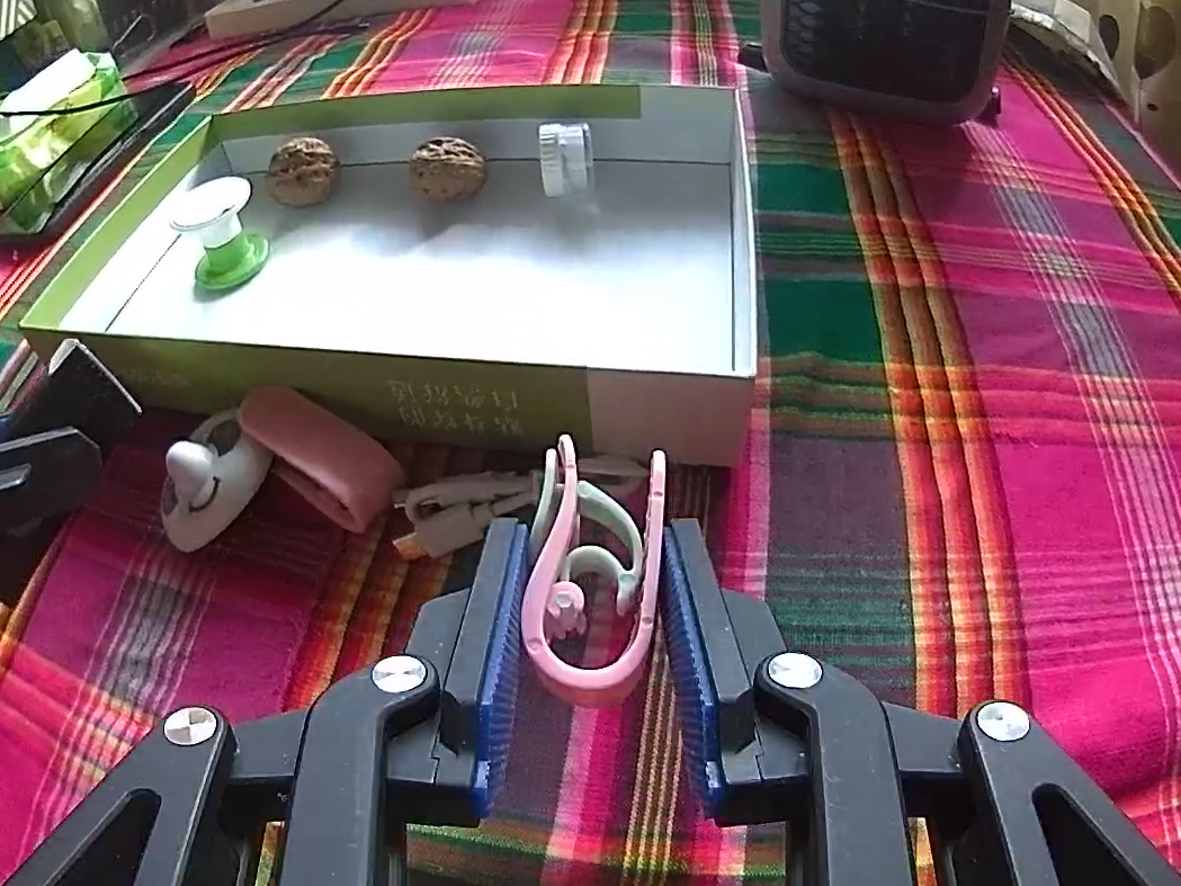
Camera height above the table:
15.0 cm
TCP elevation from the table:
3.0 cm
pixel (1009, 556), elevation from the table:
0.0 cm
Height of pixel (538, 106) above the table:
2.8 cm
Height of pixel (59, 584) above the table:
0.0 cm
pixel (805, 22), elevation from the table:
4.4 cm
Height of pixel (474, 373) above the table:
3.3 cm
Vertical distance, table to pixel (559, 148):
2.6 cm
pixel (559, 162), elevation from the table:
2.2 cm
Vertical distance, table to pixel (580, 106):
2.8 cm
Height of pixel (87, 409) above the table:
4.9 cm
